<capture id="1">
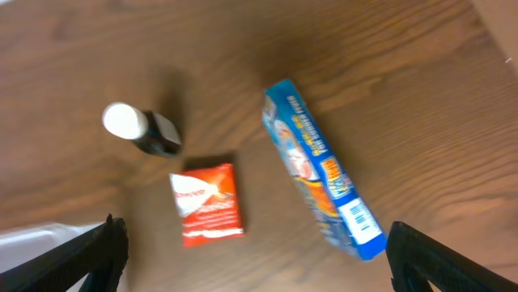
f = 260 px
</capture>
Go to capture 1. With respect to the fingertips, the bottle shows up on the left side of the frame.
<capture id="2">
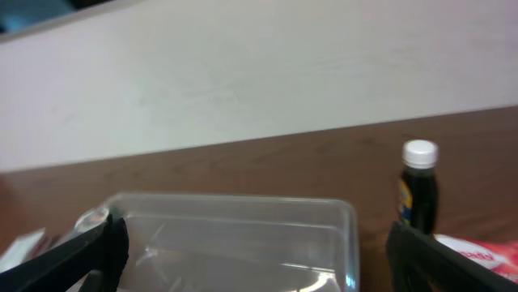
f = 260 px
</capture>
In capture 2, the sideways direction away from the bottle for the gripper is left.
